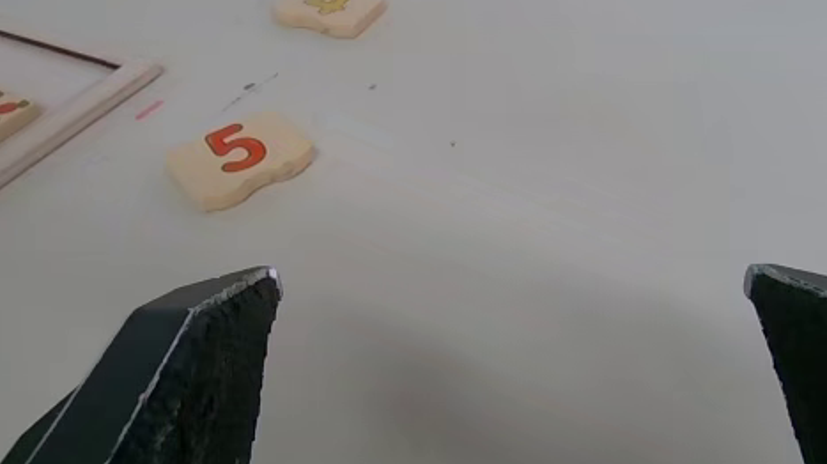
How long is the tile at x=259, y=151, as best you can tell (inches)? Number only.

1.4

